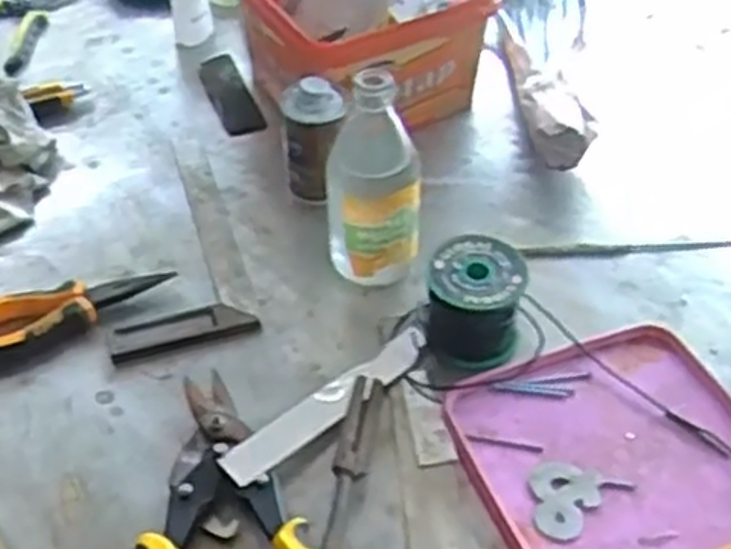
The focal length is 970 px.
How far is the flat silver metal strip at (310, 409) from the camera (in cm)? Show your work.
Endpoints: (228, 475), (425, 339)
Real size ≈ 16.3 cm
Size in pixels = √((425 − 228)² + (475 − 339)²) = 239 px
Distance = focal length × real size / size in pixels = 970 × 16.3 / 239 = 66.2 cm
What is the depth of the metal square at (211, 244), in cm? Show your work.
Endpoints: (185, 139), (185, 347)
Real size ≈ 16.8 cm
Size in pixels = 347 − 139 = 208 px
Distance = focal length × real size / size in pixels = 970 × 16.8 / 208 = 78.3 cm
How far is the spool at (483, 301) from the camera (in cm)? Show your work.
Endpoints: (476, 234), (476, 367)
Real size ≈ 9.4 cm
Size in pixels = 367 − 234 = 133 px
Distance = focal length × real size / size in pixels = 970 × 9.4 / 133 = 68.6 cm
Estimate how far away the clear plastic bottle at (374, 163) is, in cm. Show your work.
Endpoints: (374, 67), (374, 286)
Real size ≈ 15.8 cm
Size in pixels = 286 − 67 = 219 px
Distance = focal length × real size / size in pixels = 970 × 15.8 / 219 = 70.0 cm
